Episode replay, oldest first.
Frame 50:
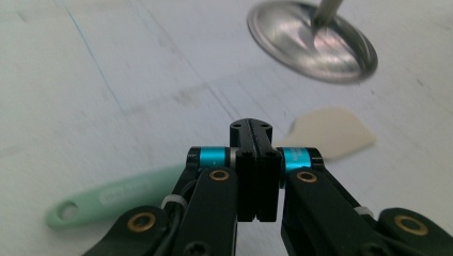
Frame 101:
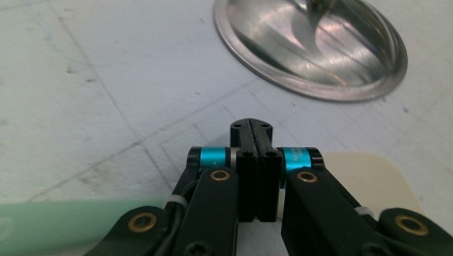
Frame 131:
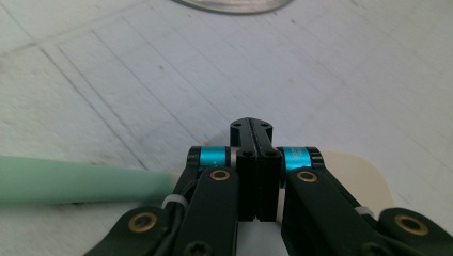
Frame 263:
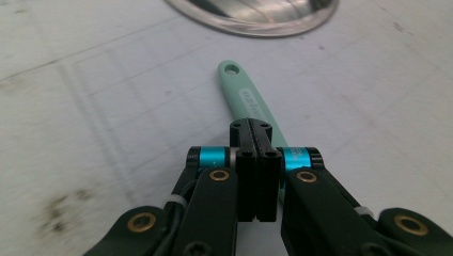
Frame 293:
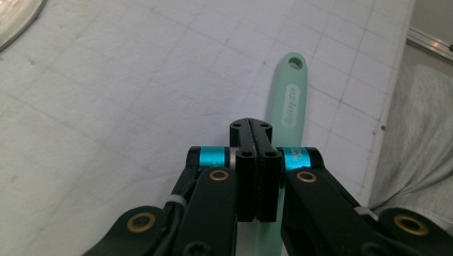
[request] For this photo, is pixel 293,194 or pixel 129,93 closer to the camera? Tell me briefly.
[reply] Pixel 293,194 sits closer.
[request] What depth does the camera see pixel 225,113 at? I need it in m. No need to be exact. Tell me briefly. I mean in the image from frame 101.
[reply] About 0.12 metres.
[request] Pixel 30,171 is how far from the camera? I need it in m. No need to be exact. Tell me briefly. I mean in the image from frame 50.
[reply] Roughly 0.13 metres.
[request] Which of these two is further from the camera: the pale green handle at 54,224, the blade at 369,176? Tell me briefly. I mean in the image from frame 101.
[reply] Looks like the blade.
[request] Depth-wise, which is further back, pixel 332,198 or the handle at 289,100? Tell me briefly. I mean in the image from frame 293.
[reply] I think the handle at 289,100.
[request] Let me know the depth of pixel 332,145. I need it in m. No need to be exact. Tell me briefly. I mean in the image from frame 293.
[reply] I'd say 0.12 metres.
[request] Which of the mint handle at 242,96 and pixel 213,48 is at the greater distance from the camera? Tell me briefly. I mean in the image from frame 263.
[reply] The farther one is pixel 213,48.
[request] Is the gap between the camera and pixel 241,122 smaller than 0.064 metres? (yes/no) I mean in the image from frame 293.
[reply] no
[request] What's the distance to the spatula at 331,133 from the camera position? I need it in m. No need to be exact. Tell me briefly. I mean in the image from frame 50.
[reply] Roughly 0.19 metres from the viewpoint.
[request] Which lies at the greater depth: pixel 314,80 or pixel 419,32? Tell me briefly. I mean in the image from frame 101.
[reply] I think pixel 419,32.
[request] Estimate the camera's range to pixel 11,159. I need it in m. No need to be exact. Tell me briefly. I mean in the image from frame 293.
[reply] That's 0.10 metres.
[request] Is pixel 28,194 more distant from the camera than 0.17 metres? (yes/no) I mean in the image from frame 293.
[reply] no
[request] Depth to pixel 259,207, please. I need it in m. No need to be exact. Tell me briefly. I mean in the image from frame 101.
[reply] 0.08 metres.
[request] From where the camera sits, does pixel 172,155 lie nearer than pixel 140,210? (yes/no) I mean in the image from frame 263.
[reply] no
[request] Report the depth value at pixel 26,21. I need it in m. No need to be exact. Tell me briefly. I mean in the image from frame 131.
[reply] I'd say 0.12 metres.
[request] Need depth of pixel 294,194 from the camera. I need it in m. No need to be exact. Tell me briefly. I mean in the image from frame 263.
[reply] Around 0.06 metres.
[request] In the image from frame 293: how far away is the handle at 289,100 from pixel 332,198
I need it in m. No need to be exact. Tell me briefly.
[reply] Roughly 0.07 metres in a straight line.
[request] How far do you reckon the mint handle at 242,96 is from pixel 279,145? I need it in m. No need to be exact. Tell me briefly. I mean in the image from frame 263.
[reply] About 0.03 metres.
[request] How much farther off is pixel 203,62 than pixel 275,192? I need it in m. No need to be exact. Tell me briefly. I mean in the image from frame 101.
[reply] It's 0.07 metres farther away.
